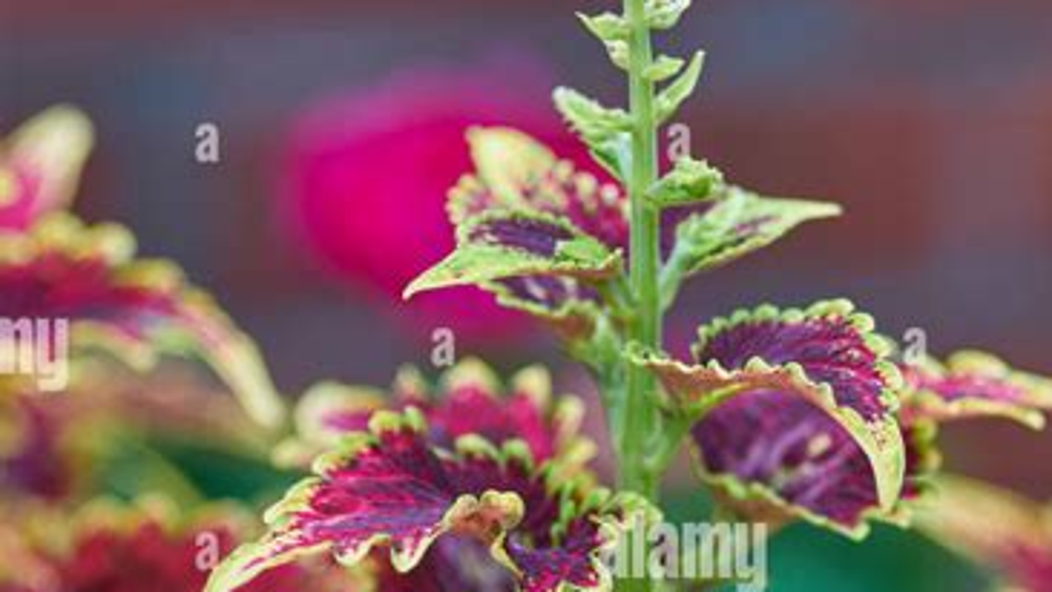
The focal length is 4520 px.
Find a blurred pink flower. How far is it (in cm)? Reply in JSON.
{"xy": [409, 182], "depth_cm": 93.6}
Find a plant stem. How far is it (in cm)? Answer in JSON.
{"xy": [633, 377], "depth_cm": 63.1}
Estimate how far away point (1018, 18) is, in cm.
132.1
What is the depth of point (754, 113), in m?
1.291
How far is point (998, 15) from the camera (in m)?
1.320
